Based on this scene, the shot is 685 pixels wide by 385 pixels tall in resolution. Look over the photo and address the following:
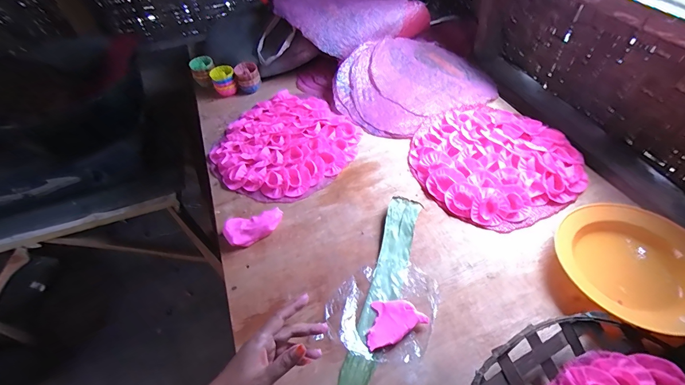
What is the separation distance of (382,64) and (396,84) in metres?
0.071

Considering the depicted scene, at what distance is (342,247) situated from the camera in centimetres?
60.4

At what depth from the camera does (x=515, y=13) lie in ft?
3.054

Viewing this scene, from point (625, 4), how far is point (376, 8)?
21.98 inches

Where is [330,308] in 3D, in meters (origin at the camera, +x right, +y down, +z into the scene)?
(-0.020, 0.186, 0.530)

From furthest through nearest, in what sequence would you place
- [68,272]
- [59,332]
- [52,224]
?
[68,272], [59,332], [52,224]

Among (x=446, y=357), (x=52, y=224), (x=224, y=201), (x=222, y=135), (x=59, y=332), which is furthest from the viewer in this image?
(x=59, y=332)

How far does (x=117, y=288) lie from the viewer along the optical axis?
1.490m

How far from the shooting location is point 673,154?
25.55 inches

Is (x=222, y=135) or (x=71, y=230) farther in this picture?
(x=71, y=230)

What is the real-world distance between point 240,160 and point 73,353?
4.278 ft

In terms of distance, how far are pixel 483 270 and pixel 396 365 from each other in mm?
215

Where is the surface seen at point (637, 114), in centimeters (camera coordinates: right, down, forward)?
(62.3, -16.4, 69.9)

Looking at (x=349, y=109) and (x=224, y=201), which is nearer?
(x=224, y=201)

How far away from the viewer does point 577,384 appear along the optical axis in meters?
0.417

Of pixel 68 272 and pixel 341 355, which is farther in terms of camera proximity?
pixel 68 272

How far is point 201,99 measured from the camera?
942 mm

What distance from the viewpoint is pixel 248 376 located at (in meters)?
0.360

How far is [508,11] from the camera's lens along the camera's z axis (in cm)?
92.1

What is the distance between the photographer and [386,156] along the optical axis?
2.438ft

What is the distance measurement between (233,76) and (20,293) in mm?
1508

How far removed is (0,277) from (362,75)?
54.09 inches

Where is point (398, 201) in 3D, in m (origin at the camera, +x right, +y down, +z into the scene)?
(0.108, 0.017, 0.638)
